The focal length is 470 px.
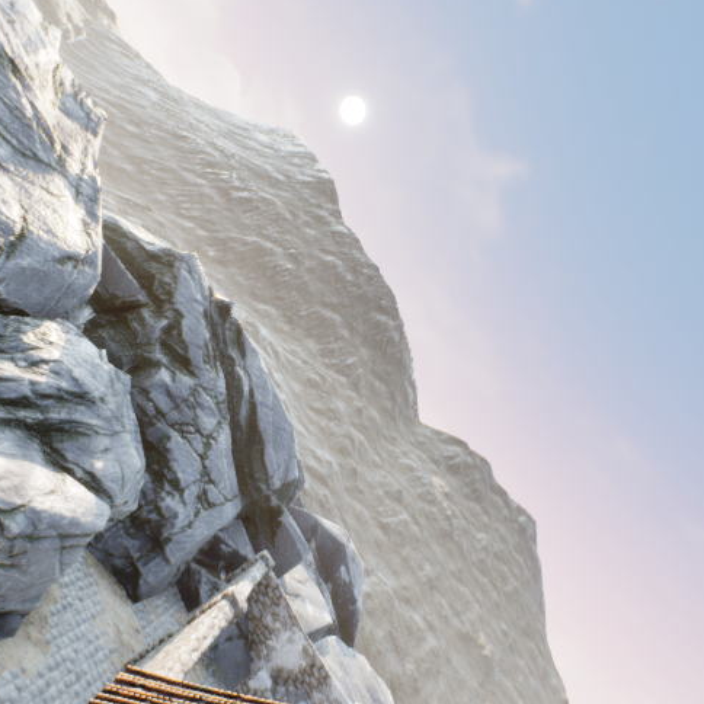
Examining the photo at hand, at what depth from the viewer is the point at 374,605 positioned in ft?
156

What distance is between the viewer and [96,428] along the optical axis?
1158 centimetres

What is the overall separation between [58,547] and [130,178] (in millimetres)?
77920

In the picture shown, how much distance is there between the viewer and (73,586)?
1187cm

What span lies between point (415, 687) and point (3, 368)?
49.6 m

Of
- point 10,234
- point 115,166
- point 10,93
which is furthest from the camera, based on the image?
point 115,166

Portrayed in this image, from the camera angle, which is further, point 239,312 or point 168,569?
point 239,312

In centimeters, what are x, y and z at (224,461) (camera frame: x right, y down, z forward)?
(-494, 416, 1778)

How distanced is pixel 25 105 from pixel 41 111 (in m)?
0.64

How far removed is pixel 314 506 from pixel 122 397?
35.9m

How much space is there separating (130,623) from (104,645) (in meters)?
1.63

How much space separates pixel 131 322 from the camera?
56.8ft

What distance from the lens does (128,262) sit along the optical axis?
1903 centimetres

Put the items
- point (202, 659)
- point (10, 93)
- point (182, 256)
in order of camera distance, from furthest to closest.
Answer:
point (182, 256)
point (202, 659)
point (10, 93)

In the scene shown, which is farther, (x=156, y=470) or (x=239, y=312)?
(x=239, y=312)

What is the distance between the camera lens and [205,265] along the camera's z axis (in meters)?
75.3

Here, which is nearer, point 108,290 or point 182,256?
point 108,290

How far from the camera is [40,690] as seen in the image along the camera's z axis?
9182 mm

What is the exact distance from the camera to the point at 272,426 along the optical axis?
2191 cm

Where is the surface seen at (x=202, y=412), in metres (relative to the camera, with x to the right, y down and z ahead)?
(-5.74, 2.26, 17.55)

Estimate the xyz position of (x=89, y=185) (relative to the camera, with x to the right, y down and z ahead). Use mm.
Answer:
(-8172, -5173, 13783)

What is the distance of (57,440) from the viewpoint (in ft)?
34.4

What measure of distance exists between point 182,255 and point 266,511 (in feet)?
38.7
